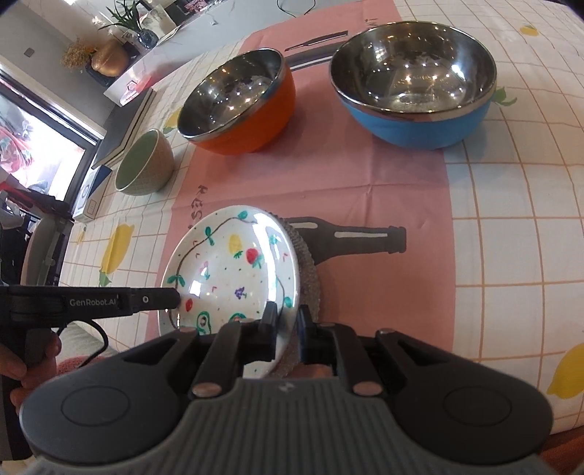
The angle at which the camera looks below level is 56°.
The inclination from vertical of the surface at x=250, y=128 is 12°.
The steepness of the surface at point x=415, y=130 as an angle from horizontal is 78°.
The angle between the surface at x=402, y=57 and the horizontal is 31°.
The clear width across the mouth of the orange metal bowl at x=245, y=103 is 12 centimetres.
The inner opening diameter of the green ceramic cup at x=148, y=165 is 9 centimetres.
